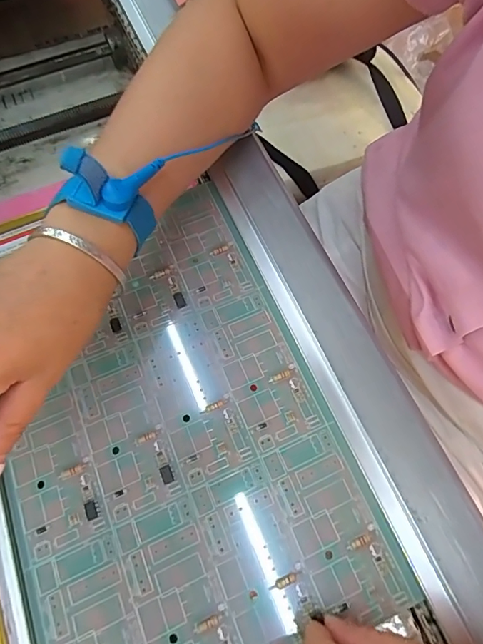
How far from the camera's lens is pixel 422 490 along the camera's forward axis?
263mm

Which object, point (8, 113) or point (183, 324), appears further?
point (8, 113)

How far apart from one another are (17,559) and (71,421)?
0.237 ft

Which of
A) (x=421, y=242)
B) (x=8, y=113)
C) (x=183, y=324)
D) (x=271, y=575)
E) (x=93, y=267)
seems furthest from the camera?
(x=8, y=113)

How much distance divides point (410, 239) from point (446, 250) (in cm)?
4.4

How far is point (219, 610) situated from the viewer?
25.3 centimetres

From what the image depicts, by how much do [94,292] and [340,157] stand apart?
0.48m

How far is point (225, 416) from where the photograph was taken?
0.924 feet

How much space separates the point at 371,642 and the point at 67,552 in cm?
15.7

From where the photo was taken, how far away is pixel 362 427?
271 millimetres

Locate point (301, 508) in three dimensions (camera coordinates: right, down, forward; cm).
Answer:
(3.3, 10.1, 26.8)

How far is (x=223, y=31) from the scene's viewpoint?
0.865ft

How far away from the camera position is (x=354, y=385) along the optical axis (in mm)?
277

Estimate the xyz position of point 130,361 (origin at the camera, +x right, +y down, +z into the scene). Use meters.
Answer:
(-0.070, 0.023, 0.291)

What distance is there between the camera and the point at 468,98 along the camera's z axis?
0.23 metres

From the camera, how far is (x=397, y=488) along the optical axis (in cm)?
26.1

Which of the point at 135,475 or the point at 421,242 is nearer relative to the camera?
the point at 135,475

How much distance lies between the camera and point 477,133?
0.777 feet

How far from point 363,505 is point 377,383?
0.07 m

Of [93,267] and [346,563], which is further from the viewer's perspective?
[346,563]

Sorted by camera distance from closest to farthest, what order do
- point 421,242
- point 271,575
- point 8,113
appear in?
point 271,575 < point 421,242 < point 8,113

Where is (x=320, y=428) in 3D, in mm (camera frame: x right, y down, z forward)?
(47, 61, 281)

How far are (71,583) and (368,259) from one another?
0.35 m
